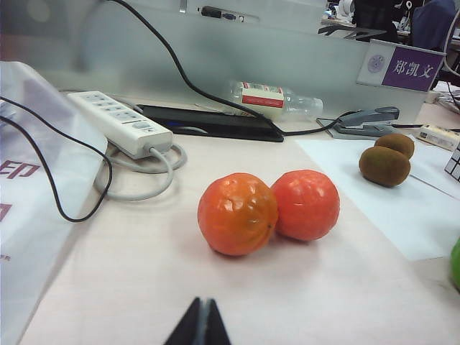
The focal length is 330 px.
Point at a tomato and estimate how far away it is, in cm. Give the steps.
Location: (237, 208)
Opposite edges: (201, 230), (275, 198)
Size in pixels = sqrt((275 - 201)**2 + (230 - 198)**2) = 81 px
True size ~ 7.4 cm
Depth = focal length * true size / size in pixels = 330 * 7.4 / 81 = 30.1 cm
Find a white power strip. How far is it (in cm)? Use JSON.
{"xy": [126, 129], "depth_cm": 42.3}
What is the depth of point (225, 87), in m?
0.663
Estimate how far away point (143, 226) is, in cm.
33.6
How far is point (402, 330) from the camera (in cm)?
27.9
